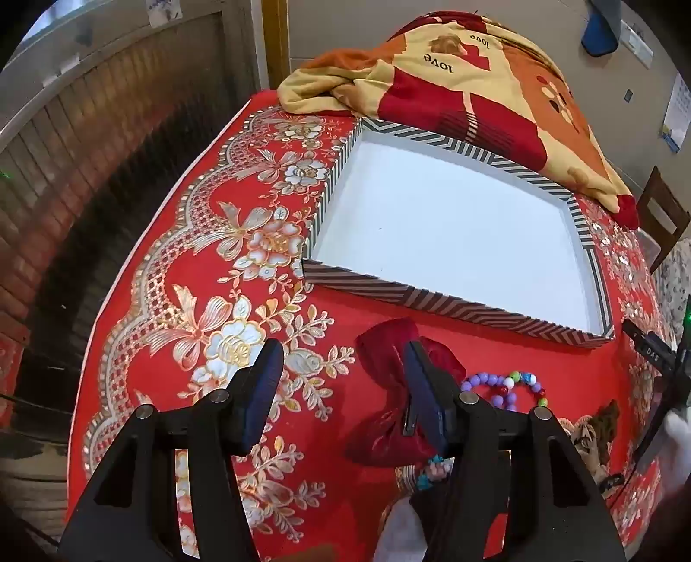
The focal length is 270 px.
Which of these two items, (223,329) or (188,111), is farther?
(188,111)

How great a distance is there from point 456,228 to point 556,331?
145 millimetres

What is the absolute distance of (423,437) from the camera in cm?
14.9

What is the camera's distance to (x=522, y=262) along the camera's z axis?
240 millimetres

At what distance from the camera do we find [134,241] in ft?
1.083

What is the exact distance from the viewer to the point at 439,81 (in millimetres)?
323

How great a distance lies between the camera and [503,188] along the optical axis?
11.52 inches

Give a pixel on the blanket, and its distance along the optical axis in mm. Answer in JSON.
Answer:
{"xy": [475, 87], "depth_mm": 314}

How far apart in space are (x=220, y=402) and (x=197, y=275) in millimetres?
179

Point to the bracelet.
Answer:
(505, 382)

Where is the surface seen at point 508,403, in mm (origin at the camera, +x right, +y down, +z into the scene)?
(133, 96, 168)

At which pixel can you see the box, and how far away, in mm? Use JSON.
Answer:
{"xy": [367, 285], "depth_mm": 192}

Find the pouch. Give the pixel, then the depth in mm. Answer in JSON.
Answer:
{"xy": [384, 346], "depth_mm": 185}

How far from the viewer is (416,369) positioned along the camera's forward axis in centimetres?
10.0

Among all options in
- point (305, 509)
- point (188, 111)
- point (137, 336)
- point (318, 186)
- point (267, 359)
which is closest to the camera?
point (267, 359)

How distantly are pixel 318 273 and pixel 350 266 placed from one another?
3.8cm

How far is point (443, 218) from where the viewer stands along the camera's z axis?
258 mm

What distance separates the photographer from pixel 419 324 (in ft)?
0.673

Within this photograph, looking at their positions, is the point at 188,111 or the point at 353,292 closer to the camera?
the point at 353,292

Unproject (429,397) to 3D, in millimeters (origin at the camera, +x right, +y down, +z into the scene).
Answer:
(30, 39, 81)

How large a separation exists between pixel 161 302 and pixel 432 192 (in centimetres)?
30.2
